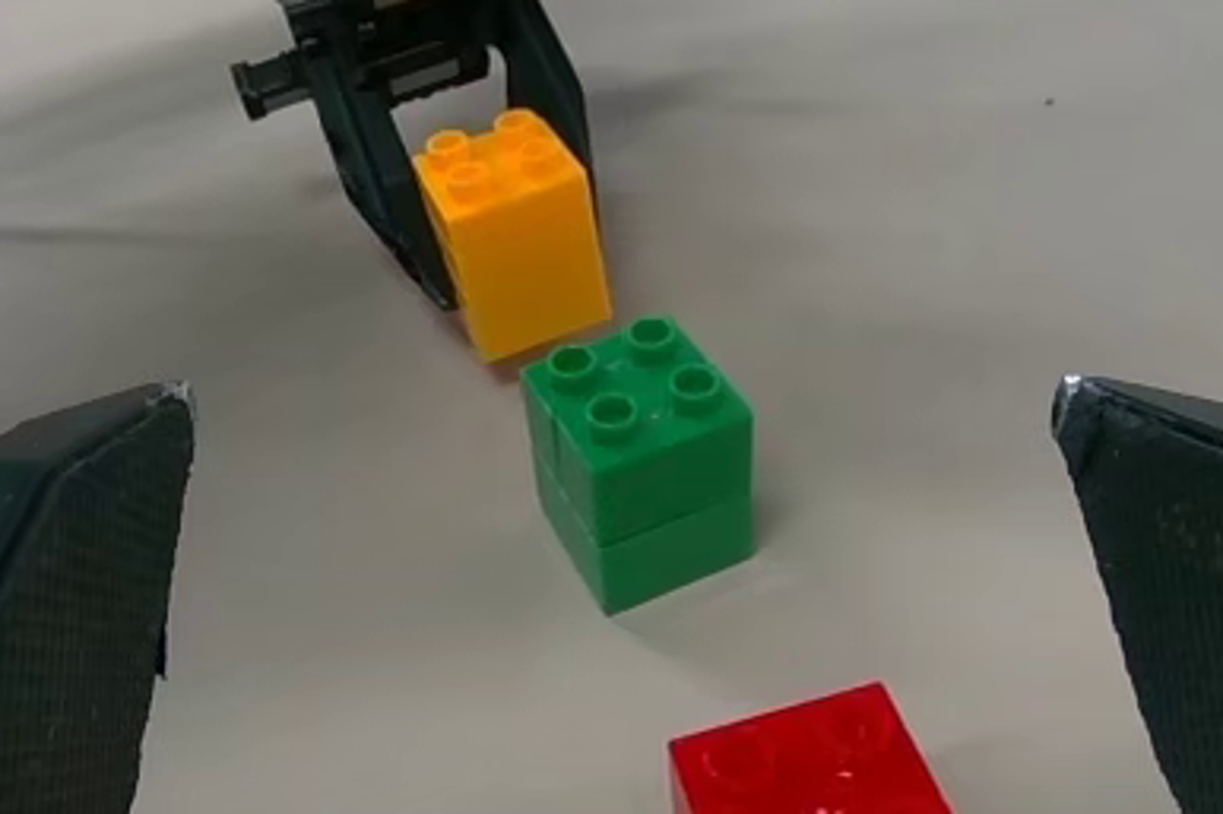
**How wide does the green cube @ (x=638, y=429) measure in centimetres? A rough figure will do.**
Roughly 4 cm.

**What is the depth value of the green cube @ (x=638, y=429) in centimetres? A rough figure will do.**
Roughly 20 cm.

